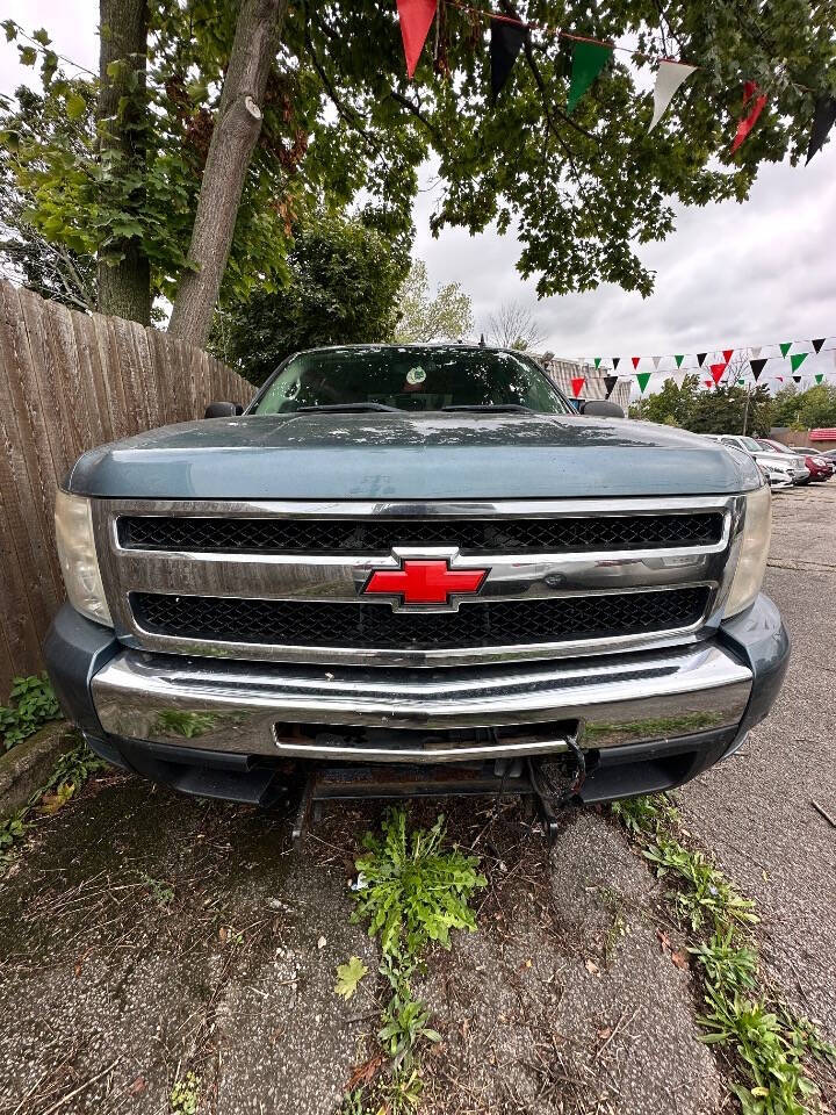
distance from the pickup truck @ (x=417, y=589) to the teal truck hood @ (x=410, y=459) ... 30.3 centimetres
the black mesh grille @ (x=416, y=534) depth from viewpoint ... 129.1 centimetres
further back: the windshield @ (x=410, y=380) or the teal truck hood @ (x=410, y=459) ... the windshield
